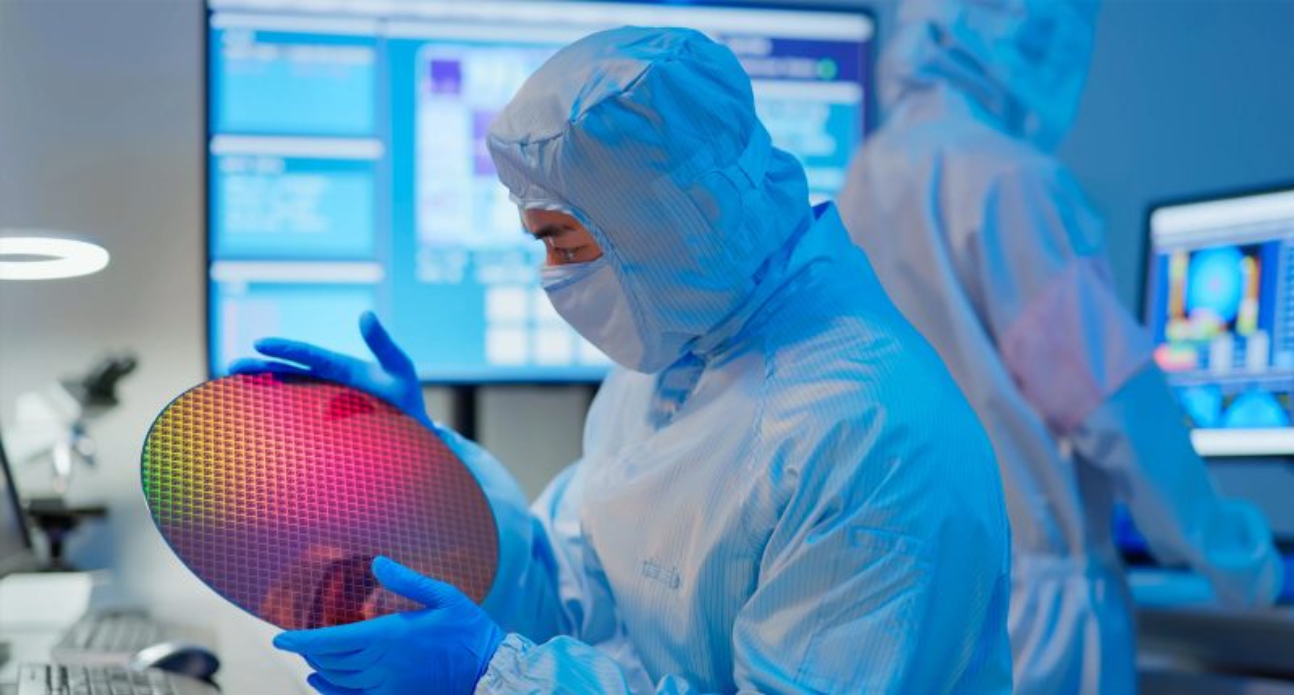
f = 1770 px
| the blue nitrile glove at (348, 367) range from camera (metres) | 1.47 |
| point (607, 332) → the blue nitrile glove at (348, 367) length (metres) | 0.22 |
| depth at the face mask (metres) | 1.44 |
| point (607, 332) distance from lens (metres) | 1.45 |
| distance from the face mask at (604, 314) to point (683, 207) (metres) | 0.13 |
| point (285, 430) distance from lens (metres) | 1.37 |
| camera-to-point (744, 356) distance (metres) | 1.42 |
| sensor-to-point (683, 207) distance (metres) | 1.35 |
